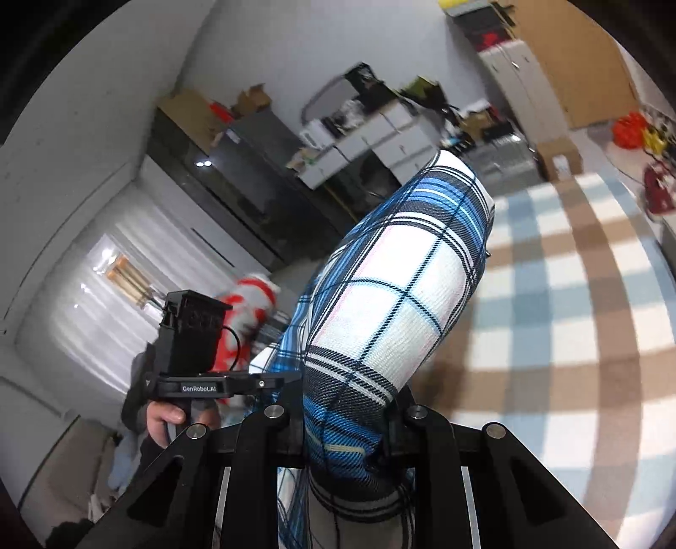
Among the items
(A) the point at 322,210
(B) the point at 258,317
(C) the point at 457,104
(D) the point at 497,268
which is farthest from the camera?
(A) the point at 322,210

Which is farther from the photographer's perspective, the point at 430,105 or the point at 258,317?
the point at 430,105

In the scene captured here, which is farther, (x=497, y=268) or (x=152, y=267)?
(x=152, y=267)

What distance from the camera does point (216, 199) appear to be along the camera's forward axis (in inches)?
90.05

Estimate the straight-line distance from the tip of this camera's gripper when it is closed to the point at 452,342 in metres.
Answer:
0.289

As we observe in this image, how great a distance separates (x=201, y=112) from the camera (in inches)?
71.30

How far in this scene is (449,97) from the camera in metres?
1.266

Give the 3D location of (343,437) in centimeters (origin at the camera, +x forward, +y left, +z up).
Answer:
(7.6, 0.0, -4.8)

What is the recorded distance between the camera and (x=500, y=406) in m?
0.246

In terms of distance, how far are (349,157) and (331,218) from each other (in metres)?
0.558

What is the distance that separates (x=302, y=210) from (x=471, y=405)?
6.218 feet

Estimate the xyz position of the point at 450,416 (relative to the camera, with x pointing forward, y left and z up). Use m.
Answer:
(0.285, -0.136, -0.158)

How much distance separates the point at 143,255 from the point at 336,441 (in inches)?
136.42

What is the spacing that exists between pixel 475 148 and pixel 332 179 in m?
1.116

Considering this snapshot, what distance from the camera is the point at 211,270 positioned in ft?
9.961

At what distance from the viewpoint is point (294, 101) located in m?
1.661

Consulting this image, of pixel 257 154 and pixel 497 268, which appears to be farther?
pixel 257 154

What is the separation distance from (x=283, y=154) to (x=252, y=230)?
0.934 meters

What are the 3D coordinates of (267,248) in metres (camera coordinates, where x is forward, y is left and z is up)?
(2.582, 0.781, 0.454)

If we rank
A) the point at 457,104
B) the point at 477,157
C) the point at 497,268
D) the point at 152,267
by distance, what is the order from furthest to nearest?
the point at 152,267 > the point at 457,104 > the point at 477,157 > the point at 497,268

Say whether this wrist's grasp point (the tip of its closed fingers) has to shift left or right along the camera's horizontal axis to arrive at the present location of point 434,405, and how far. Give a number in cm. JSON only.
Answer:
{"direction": "right", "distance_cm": 12.2}

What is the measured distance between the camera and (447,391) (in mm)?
313

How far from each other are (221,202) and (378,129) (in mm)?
1748

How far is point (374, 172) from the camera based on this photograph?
1.712m

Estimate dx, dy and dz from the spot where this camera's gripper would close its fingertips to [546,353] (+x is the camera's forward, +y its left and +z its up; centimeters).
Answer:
(11.5, -25.0, -3.9)

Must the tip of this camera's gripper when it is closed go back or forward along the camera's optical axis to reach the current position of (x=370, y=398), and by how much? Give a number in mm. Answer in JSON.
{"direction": "back", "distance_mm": 51}

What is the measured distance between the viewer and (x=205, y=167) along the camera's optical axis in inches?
78.99
